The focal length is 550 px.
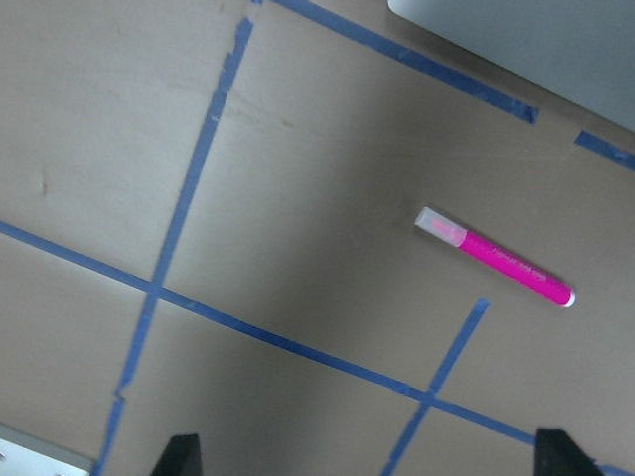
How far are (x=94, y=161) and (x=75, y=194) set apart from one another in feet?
0.104

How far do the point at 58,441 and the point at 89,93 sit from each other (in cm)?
32.0

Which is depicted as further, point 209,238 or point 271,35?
point 209,238

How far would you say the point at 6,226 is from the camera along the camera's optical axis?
0.435m

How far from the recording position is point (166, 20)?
1.228 ft

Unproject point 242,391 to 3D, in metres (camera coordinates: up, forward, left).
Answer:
(-0.133, 0.470, 0.065)

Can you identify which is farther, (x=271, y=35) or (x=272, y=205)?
(x=272, y=205)

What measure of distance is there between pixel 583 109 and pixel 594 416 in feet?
0.837

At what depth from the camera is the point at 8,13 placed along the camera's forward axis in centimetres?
38.1

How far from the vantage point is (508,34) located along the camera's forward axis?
13.95 inches

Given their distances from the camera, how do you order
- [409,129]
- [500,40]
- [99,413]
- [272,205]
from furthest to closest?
[99,413] → [272,205] → [409,129] → [500,40]

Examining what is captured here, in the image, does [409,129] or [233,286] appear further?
[233,286]

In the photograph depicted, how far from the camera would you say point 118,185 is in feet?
1.365

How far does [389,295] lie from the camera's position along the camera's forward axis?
16.91 inches

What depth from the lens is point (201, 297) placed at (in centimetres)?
44.2

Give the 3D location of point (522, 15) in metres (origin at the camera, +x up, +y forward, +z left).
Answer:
(0.142, 0.350, -0.131)

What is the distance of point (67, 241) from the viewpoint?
435mm

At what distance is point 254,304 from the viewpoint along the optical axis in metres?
0.441

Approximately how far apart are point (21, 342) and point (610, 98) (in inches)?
19.57

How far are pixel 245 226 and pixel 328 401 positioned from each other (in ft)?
0.557

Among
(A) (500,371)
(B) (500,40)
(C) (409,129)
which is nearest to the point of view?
(B) (500,40)

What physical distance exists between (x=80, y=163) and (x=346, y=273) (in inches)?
8.58

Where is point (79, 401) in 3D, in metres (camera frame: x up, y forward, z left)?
(-0.146, 0.486, 0.213)
